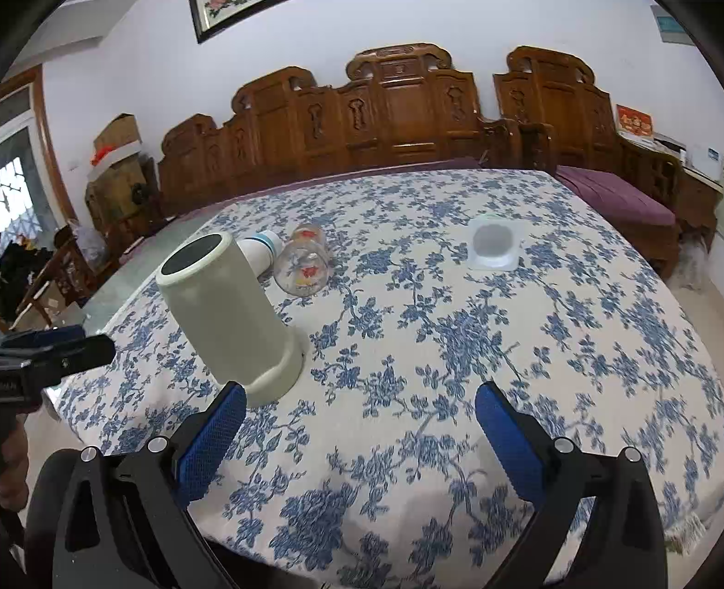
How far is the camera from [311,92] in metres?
1.197

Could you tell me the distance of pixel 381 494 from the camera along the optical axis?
15.1 cm

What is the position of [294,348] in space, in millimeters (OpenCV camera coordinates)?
(-61, 48, 247)

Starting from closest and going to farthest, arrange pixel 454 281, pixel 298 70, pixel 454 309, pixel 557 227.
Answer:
pixel 454 309 < pixel 454 281 < pixel 557 227 < pixel 298 70

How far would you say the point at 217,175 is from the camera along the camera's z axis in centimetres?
151.0

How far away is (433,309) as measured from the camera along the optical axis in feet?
0.921

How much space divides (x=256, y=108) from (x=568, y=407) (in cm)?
176.7

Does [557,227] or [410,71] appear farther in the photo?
[410,71]

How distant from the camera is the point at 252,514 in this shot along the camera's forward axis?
14.5cm

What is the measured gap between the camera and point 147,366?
0.292 metres

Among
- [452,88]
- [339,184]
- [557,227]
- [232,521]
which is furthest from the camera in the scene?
[452,88]

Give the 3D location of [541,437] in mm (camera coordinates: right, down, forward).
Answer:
(56, 44, 67)

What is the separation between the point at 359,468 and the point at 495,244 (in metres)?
0.271

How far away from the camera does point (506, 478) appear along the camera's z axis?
139mm

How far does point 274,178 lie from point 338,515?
1.597 meters

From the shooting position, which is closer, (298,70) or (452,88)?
(452,88)

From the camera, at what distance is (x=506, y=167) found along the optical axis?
728 mm

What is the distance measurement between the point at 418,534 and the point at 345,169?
1.451 m

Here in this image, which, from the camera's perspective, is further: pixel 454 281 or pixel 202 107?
pixel 202 107

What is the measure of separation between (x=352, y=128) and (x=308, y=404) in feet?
4.537

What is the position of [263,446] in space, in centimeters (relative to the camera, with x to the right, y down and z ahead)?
(-7.9, 12.0, 19.3)

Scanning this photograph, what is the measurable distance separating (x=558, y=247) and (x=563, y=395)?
242 mm

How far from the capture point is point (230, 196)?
1.549 meters
